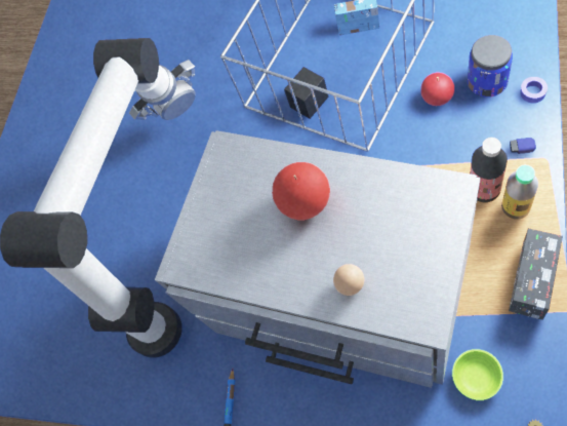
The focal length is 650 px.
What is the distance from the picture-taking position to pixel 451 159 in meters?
1.27

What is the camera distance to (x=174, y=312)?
123.7 cm

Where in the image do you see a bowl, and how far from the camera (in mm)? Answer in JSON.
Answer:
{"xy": [478, 374], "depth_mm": 1101}

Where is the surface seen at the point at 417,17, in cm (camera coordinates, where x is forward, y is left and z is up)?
(141.8, -29.7, 43.1)

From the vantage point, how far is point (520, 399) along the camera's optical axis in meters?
1.07

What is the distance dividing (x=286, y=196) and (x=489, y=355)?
1.530 ft

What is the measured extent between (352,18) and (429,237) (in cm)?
66.3

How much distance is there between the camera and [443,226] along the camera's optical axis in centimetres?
92.4

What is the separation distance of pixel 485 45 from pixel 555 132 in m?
0.22

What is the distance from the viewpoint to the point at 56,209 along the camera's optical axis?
891 mm

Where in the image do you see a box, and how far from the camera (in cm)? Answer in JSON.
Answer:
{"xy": [357, 15], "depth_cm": 139.2}

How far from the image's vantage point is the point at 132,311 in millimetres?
1070

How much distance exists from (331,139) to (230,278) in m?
0.49

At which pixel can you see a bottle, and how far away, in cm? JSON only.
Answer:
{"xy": [489, 169], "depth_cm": 111.2}

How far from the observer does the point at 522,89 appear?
1281mm

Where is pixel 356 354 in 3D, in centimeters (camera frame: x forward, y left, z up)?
(101.2, -11.3, -21.8)

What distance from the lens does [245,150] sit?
1042mm
